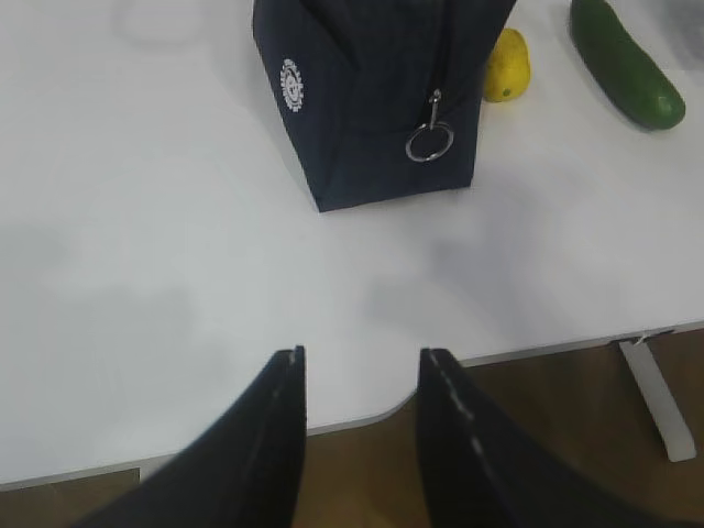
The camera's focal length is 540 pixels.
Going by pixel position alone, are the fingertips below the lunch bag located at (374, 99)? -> Yep.
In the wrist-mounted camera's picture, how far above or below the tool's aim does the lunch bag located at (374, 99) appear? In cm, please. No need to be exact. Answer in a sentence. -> For the arm to point straight at the lunch bag, its up/down shift in the gripper's own frame is 4 centimetres up.
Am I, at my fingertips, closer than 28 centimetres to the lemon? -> nope
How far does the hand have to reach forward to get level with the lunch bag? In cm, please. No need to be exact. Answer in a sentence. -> Only counting the approach direction, the lunch bag is forward of the fingertip plane by 21 centimetres.
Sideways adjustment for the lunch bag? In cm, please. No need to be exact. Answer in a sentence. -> The lateral shift required before the jaws line up with the lunch bag is 1 centimetre right.
